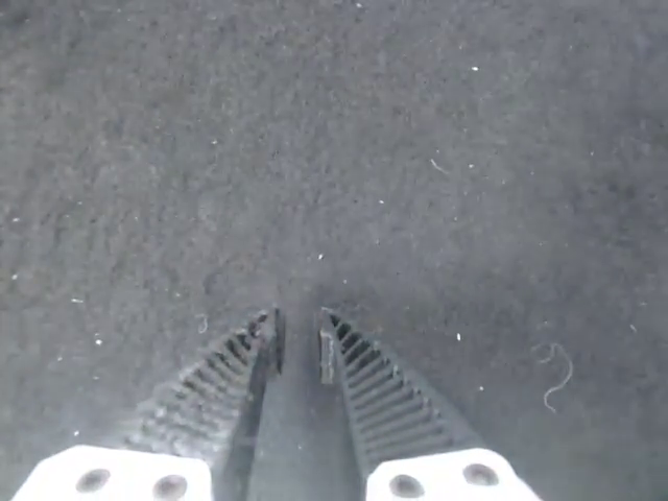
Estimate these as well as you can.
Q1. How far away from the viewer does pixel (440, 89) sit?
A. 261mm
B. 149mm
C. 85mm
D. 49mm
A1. B. 149mm

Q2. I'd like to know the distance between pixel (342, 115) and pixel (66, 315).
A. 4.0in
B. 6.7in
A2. A. 4.0in

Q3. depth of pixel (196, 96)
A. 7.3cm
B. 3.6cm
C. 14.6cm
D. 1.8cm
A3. C. 14.6cm

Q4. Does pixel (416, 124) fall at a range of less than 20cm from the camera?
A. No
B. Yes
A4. B. Yes

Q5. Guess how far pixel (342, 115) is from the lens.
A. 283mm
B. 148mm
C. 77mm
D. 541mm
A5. B. 148mm

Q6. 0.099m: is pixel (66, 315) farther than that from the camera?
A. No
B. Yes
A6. B. Yes

